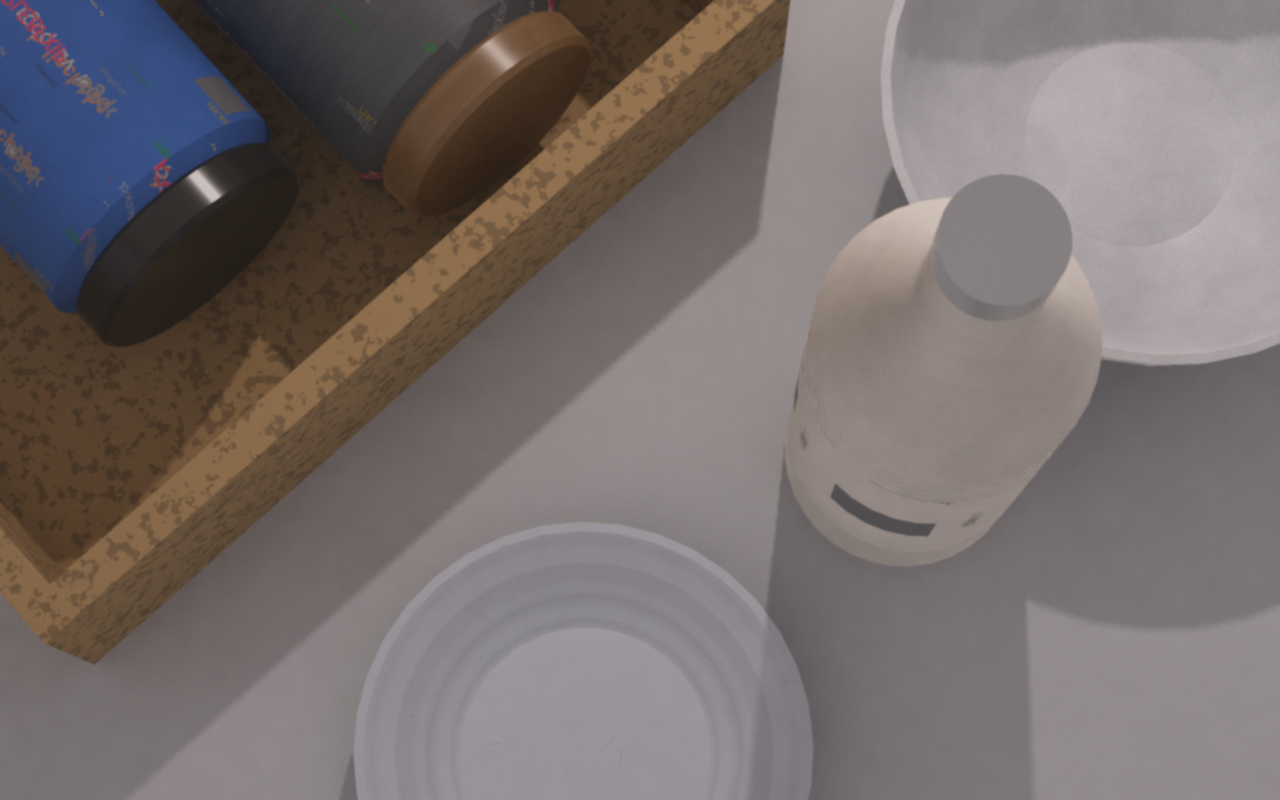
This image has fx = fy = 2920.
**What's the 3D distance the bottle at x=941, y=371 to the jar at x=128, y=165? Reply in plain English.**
It's about 282 millimetres.

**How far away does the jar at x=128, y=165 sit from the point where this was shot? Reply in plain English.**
About 870 millimetres.

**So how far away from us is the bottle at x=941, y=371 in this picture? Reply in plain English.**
Looks like 713 millimetres.

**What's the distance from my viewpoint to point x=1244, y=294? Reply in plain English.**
Roughly 928 millimetres from the viewpoint.

